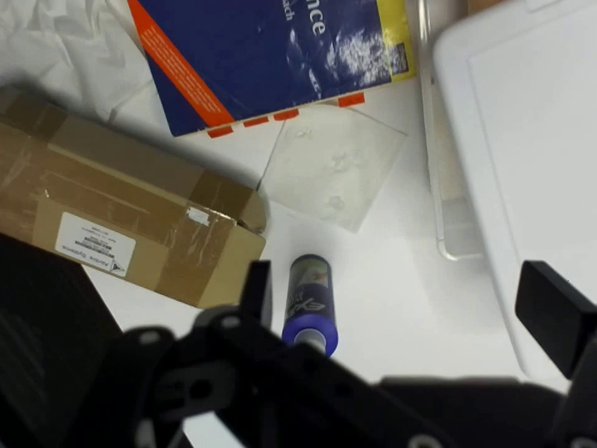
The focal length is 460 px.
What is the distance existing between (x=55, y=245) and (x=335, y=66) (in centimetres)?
33.7

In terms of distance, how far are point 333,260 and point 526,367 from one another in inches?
8.99

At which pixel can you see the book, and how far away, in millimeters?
(279,55), 419 millimeters

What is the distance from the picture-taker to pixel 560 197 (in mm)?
371

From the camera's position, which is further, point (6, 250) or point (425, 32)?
point (6, 250)

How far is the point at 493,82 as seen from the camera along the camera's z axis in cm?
34.1

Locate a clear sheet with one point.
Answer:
(335,165)

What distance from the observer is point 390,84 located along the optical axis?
18.38 inches

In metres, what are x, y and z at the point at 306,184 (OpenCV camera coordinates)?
(0.009, -0.044, 0.509)

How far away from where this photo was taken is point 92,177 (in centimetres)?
44.5

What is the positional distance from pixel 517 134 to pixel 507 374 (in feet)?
1.244

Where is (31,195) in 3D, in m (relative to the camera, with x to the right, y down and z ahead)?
(-0.263, -0.028, 0.455)

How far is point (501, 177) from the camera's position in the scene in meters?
0.366

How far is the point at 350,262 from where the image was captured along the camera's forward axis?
54.4 cm

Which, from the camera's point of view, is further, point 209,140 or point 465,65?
point 209,140

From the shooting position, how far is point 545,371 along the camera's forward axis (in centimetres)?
43.7

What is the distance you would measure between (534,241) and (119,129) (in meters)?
0.419

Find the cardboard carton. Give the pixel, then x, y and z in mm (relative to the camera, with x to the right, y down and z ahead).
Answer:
(111, 205), at (-185, -18, 457)

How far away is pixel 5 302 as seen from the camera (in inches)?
60.53

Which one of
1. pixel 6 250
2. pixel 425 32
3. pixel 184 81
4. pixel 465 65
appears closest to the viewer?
pixel 465 65
